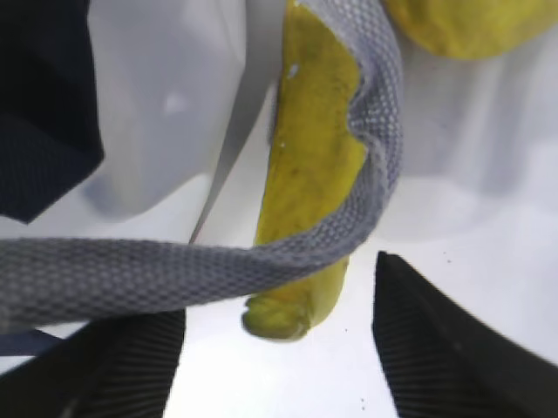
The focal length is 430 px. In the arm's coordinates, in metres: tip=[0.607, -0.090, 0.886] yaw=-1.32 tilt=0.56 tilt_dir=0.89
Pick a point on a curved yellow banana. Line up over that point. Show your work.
Curved yellow banana: pixel (466, 30)
Spot straight below the gripper: (333, 250)
Gap right in the picture ≈ 0.053 m
Gap up in the picture ≈ 0.081 m
Picture right, in the arm's axes = (cos(yaw), sin(yaw)) = (cos(-1.32), sin(-1.32)) = (0.248, -0.969)
Picture up, in the arm's axes = (-sin(yaw), cos(yaw)) = (0.969, 0.248)
Move = gap right × picture right + gap up × picture up = 0.053 × (0.248, -0.969) + 0.081 × (0.969, 0.248) = (0.092, -0.031) m
New position = tip + move = (0.607, -0.090) + (0.092, -0.031) = (0.699, -0.121) m
Length of the move = √(0.092² + (-0.031)²) = 0.097 m
Lined up already (within 0.02 m)? 0.097 ≥ 0.02, so no
